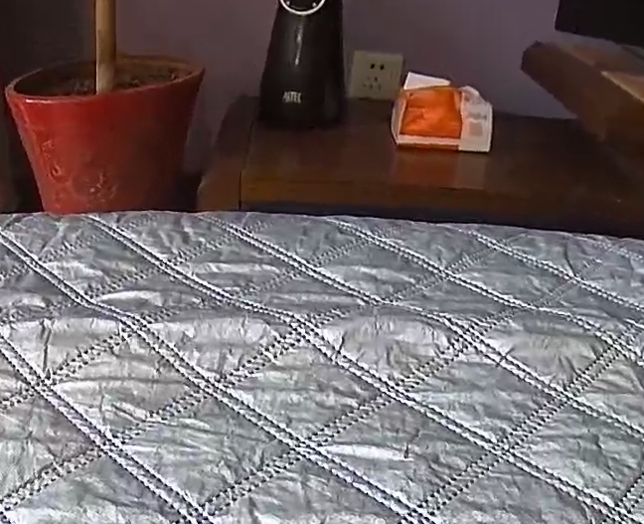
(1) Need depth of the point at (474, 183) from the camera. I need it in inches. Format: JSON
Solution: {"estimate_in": 27.7}
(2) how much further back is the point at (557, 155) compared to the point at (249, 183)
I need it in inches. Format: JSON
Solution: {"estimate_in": 5.1}
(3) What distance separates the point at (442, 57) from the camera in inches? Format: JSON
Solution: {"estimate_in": 39.2}
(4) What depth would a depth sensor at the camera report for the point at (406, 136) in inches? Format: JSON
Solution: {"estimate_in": 31.2}
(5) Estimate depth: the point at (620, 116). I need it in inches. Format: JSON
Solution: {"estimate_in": 26.4}
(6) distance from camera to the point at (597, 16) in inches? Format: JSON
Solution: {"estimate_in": 29.7}
